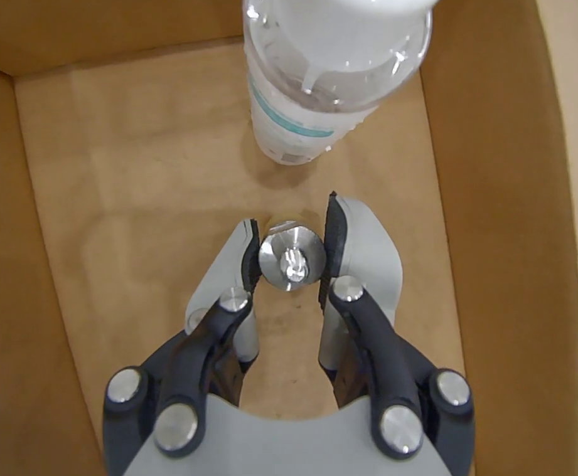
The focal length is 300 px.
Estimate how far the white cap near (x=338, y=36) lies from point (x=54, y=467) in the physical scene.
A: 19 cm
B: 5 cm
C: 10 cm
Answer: A
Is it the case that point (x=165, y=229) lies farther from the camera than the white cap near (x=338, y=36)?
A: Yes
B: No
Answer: A
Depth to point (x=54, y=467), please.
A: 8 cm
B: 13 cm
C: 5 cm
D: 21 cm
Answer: B
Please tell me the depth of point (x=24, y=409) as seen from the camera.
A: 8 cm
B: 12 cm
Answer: B
